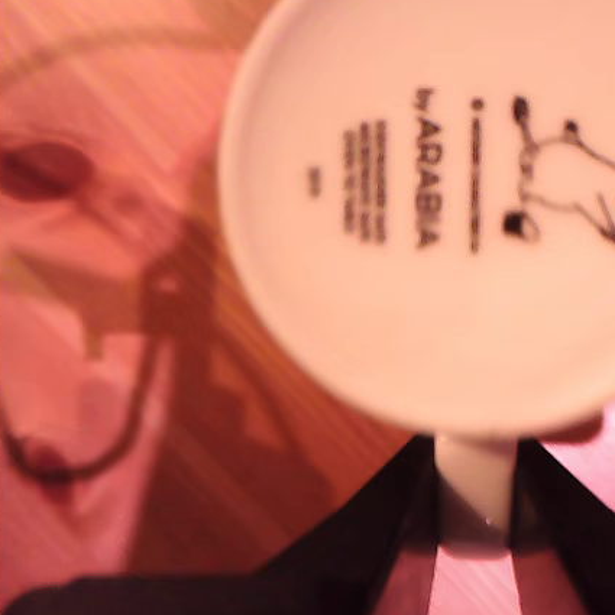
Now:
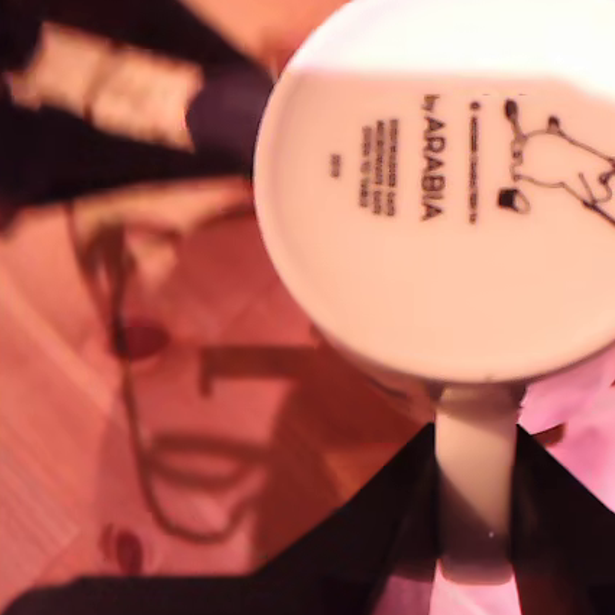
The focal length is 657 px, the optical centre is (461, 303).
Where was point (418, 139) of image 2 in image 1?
moved
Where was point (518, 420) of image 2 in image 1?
moved
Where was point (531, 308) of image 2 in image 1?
moved
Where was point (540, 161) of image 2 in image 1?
moved
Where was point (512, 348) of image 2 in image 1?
moved
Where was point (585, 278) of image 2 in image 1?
moved
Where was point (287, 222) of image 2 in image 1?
moved
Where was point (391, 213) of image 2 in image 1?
moved
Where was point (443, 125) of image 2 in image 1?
moved
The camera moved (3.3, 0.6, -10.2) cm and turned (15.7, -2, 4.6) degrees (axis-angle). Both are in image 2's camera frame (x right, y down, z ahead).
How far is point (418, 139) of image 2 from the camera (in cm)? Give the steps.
Same point in image 1: it moved, so can't triangulate
Depth ≈ 10.0 cm
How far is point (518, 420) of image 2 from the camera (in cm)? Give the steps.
Same point in image 1: it moved, so can't triangulate
Depth ≈ 11.6 cm
